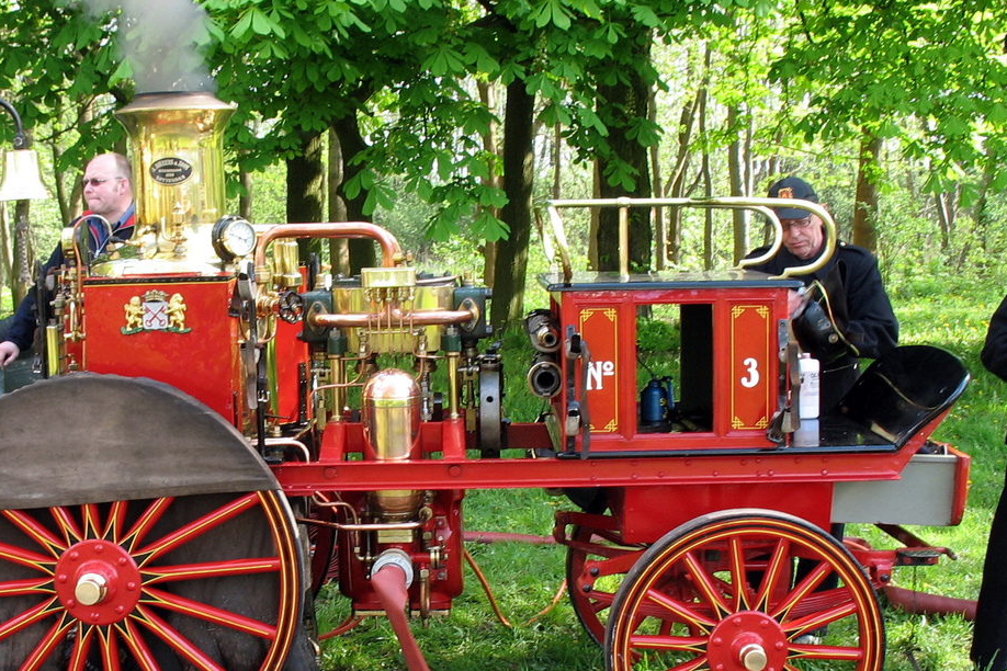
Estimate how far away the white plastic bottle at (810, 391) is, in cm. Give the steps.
Endpoints: (809, 356), (809, 419)
True size ~ 19.9 cm
Apparent size = 419 - 356 = 63 px
Focal length ~ 1270 px
Depth = focal length * true size / apparent size = 1270 * 19.9 / 63 = 401.2 cm
